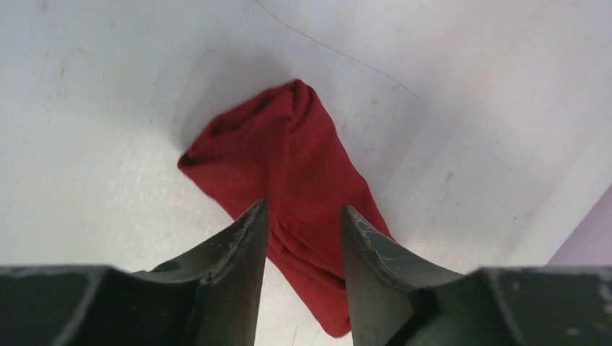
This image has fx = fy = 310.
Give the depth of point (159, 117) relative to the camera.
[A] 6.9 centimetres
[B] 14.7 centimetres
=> [B]
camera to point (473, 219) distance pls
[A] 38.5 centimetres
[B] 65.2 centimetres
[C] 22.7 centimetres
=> [A]
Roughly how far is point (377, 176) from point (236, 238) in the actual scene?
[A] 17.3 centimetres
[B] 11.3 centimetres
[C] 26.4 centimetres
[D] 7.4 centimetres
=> [A]
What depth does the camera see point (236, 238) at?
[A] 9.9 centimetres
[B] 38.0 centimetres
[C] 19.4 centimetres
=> [A]
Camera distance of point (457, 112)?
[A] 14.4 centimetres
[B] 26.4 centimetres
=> [B]
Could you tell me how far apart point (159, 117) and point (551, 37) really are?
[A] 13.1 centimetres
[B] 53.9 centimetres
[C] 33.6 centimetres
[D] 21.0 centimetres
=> [C]
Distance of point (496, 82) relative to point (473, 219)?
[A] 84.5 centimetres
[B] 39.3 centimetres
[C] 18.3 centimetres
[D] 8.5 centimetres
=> [C]
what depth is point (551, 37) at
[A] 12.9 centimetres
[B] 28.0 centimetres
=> [B]
